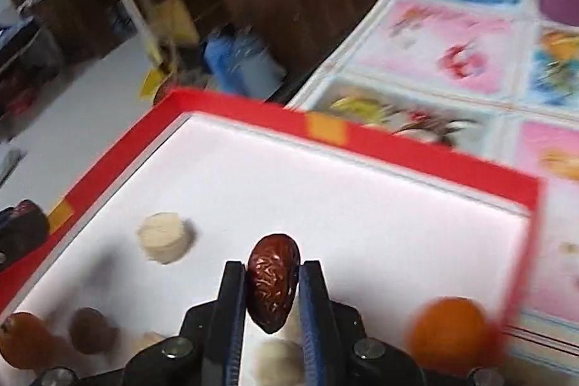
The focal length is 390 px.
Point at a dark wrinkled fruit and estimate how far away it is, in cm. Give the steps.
Location: (275, 260)
Edges: (265, 332), (277, 233)
Size in pixels = √((277 - 265)² + (332 - 233)²) = 100 px
Actual size ≈ 3.2 cm
Depth = focal length · actual size / size in pixels = 390 · 3.2 / 100 = 12.5 cm
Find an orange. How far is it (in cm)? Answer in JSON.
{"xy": [448, 338], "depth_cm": 11.3}
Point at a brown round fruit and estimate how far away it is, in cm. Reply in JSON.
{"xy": [24, 338], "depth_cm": 16.7}
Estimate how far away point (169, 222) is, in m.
0.206
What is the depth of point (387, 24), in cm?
32.0
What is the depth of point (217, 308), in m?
0.094
